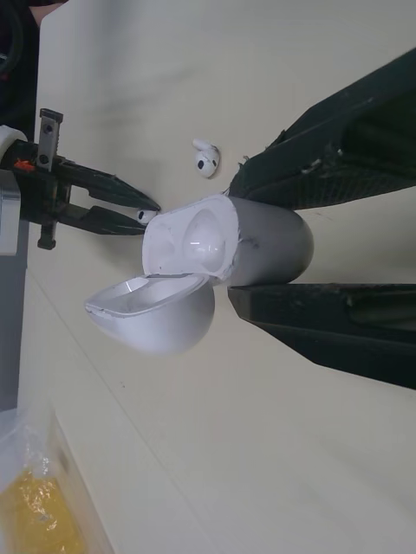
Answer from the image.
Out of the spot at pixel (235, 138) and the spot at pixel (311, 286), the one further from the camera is the spot at pixel (235, 138).
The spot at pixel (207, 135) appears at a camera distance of 9 inches.
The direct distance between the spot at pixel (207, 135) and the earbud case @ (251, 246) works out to 7 inches.
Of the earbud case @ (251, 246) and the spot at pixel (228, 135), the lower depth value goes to the earbud case @ (251, 246).
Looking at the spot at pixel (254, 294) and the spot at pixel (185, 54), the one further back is the spot at pixel (185, 54).
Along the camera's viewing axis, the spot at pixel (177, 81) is 10 inches out.
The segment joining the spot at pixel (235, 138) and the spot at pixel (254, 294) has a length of 6 inches.
